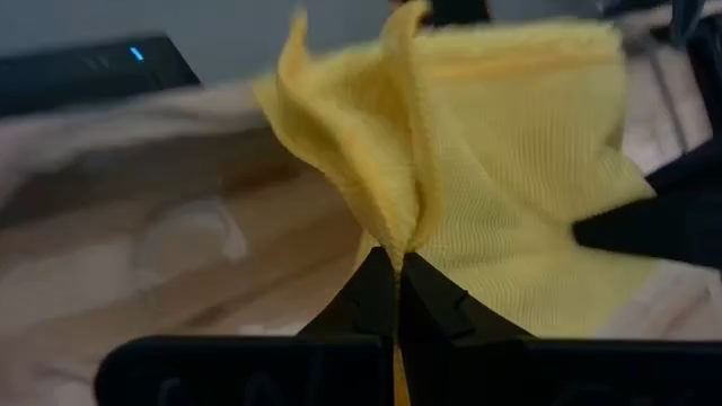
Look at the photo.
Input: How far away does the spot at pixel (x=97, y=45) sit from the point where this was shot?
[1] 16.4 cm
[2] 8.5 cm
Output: 1
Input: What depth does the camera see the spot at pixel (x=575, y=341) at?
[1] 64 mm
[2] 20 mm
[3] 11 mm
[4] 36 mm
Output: 4
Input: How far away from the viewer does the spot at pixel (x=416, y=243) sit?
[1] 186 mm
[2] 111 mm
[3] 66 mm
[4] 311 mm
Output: 2
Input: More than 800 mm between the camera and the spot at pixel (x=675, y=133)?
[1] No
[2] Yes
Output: 1
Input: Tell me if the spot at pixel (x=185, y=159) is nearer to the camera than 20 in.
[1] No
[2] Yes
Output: 2
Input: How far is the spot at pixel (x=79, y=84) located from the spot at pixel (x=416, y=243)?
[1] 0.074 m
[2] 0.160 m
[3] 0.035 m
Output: 2
